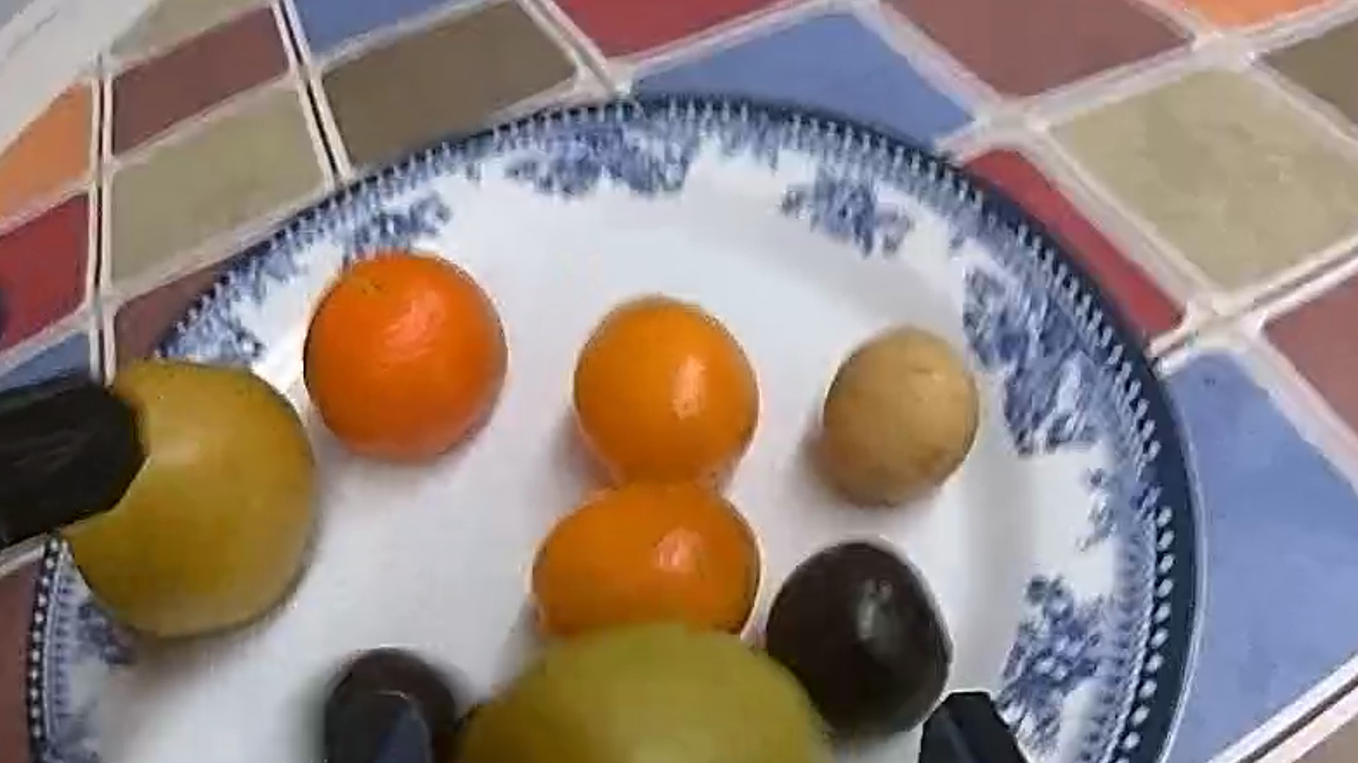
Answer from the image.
**Question:** If you pull the small tan fruit at x=902, y=396 toward the centre of the photo, on which side of it are you, right or left? Return JSON.
**Answer:** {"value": "left"}

**Question:** After releasing the orange at x=401, y=356, which way in the camera image should the wrist move to get to the small tan fruit at x=902, y=396, right or left? Return JSON.
**Answer:** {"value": "right"}

